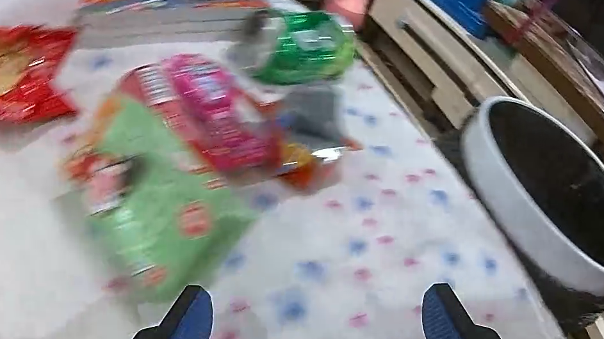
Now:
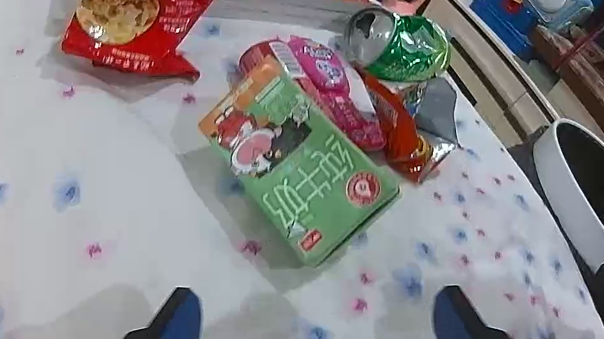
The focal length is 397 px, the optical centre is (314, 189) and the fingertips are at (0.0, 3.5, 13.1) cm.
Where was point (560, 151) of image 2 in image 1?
[490, 135]
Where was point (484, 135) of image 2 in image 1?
[400, 128]
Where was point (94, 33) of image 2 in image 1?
out of view
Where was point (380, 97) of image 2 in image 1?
[255, 108]
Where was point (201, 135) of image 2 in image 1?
[66, 178]
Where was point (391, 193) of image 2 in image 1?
[228, 221]
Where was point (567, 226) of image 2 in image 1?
[502, 217]
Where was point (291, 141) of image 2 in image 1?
[140, 175]
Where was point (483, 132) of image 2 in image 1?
[399, 125]
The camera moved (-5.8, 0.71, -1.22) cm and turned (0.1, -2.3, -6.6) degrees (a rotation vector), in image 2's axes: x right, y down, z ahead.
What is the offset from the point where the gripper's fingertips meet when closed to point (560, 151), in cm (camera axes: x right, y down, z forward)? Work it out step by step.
Same point in image 1: (490, 135)
Lens distortion: too large to triangulate
Depth by eye ≈ 27.7 cm
Right of the camera ≈ 20.0 cm
Down from the camera ≈ -3.1 cm
From the fingertips = (right, down, depth) - fingertips = (20.0, -3.1, 27.7) - (0.0, 3.5, 13.1) = (20.0, -6.6, 14.6) cm
Would closing now pinch that exact spot? no
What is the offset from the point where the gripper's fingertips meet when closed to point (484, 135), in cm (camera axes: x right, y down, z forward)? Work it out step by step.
Same point in image 1: (400, 128)
Lens distortion: too large to triangulate
Depth by eye ≈ 30.5 cm
Right of the camera ≈ 14.1 cm
Down from the camera ≈ -4.4 cm
From the fingertips = (right, down, depth) - fingertips = (14.1, -4.4, 30.5) - (0.0, 3.5, 13.1) = (14.1, -7.9, 17.4) cm
Would closing now pinch that exact spot? no
